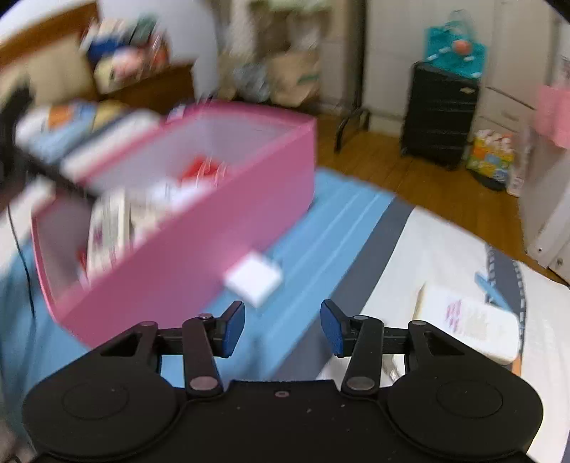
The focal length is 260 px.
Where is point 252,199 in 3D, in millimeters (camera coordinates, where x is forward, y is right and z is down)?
(233, -25, -45)

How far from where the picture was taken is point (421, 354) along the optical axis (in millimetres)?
67

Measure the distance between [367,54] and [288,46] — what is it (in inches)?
19.37

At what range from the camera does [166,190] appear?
34.9 cm

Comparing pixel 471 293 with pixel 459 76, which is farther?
pixel 459 76

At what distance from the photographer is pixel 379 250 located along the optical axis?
27.2cm

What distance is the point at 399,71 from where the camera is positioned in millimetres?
1092

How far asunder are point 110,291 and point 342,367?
0.583 ft

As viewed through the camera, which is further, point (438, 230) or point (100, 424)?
point (438, 230)

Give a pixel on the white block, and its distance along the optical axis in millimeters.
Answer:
(255, 280), 242 millimeters

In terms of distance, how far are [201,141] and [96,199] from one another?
0.186 m

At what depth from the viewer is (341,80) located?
1.378 metres

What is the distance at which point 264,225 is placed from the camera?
26.4 cm

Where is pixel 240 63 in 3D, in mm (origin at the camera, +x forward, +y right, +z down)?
(1076, -199, -930)

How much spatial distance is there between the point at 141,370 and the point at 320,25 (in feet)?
5.814

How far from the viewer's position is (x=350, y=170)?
3.863 feet

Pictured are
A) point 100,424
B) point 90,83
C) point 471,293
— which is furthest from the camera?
point 90,83

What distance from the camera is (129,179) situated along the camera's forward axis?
0.320m
